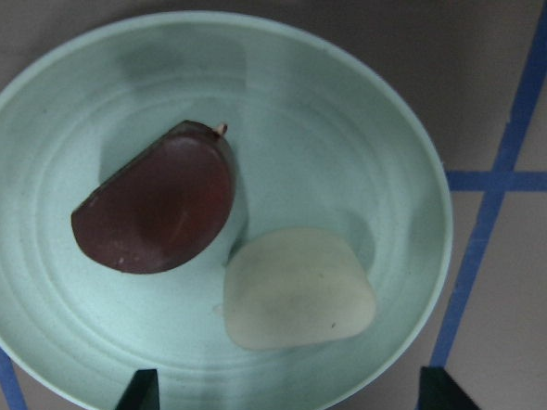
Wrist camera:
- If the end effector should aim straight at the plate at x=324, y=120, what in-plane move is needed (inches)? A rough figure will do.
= 1 to the right; 4 up
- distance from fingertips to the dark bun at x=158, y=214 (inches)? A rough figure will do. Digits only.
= 3
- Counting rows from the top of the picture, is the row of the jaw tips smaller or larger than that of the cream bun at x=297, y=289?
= larger
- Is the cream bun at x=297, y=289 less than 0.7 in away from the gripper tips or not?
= nope
